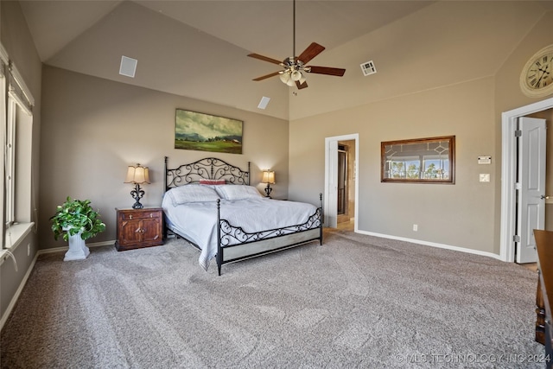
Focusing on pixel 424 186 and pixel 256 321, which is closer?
pixel 256 321

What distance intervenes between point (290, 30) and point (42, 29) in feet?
10.9

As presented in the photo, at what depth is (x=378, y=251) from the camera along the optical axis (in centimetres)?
415

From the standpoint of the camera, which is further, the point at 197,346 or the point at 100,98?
the point at 100,98

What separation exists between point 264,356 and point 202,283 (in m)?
1.41

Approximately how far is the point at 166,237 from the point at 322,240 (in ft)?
9.84

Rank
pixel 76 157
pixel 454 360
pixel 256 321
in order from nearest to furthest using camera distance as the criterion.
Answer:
pixel 454 360 < pixel 256 321 < pixel 76 157

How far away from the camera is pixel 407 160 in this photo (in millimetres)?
4855

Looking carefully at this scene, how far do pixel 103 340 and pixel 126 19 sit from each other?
405cm

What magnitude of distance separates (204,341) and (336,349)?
0.96m

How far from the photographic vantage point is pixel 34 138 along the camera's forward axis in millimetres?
3461

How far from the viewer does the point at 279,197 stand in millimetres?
6922

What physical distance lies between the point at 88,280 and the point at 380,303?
10.6 feet

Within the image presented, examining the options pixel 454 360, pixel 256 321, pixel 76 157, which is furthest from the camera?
pixel 76 157

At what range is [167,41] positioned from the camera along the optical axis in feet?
13.4

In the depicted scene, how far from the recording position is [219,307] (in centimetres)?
234

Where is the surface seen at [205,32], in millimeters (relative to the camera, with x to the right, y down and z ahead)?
(-1192, -2542, 4164)

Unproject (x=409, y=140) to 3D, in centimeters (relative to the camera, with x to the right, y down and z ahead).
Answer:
(257, -85, 479)

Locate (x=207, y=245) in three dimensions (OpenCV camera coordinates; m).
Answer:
(-0.86, 0.76, 3.10)

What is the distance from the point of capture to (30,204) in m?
3.23

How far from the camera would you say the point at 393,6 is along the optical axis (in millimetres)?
3467

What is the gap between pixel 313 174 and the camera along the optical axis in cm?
656

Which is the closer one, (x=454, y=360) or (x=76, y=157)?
(x=454, y=360)
